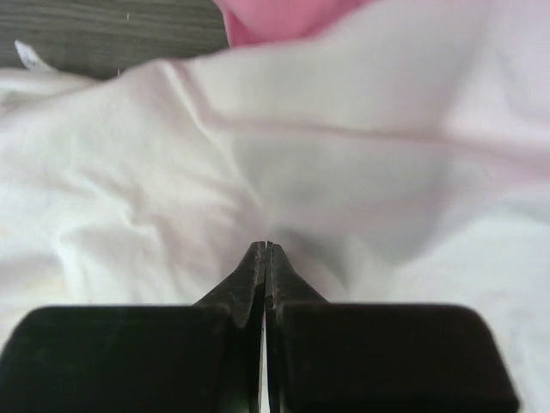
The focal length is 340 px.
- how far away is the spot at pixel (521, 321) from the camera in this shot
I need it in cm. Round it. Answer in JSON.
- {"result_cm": 17}
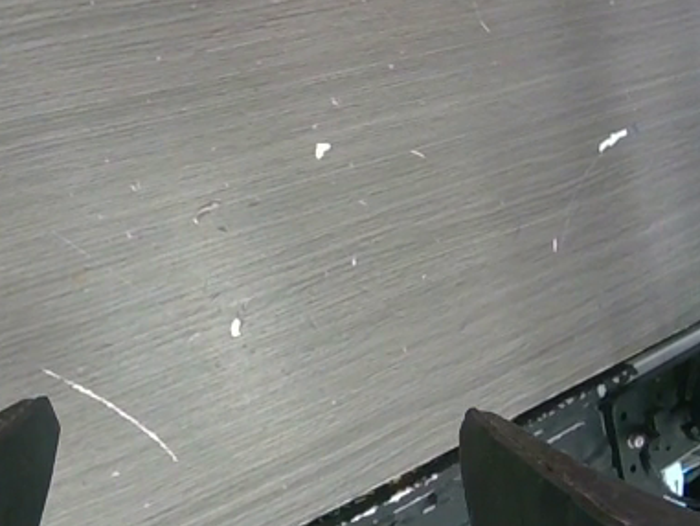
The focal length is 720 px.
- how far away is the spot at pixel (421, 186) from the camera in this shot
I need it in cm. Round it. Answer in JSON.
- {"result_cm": 43}
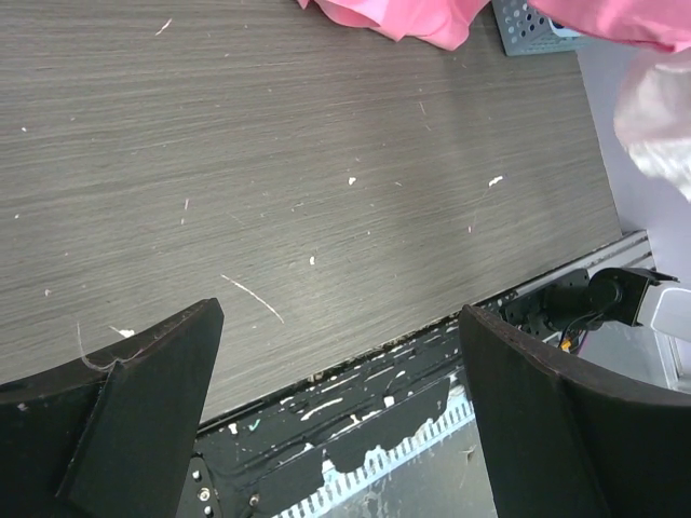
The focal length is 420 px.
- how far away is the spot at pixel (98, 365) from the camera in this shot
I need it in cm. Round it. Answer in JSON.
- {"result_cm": 9}
